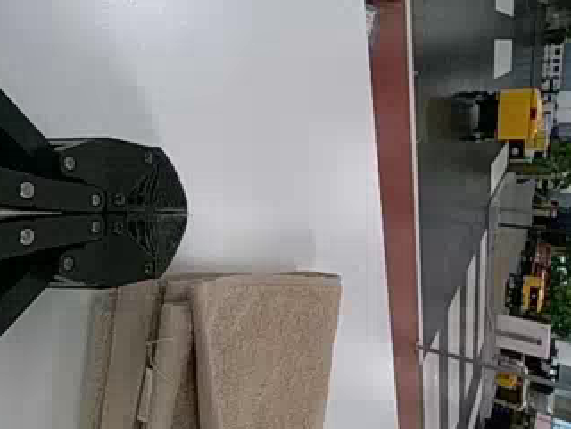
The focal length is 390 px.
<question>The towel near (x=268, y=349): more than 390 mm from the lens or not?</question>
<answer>no</answer>
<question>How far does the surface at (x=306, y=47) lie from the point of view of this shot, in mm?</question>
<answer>Maybe 342 mm.</answer>
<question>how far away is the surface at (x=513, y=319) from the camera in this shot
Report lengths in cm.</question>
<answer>Somewhere near 668.6 cm.</answer>
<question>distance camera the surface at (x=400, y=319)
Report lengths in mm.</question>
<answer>I'd say 3204 mm.</answer>
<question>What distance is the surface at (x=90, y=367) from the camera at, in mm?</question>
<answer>It's about 222 mm away.</answer>
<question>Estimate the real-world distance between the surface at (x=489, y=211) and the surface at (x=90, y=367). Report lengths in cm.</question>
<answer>Best guess: 669.3 cm.</answer>
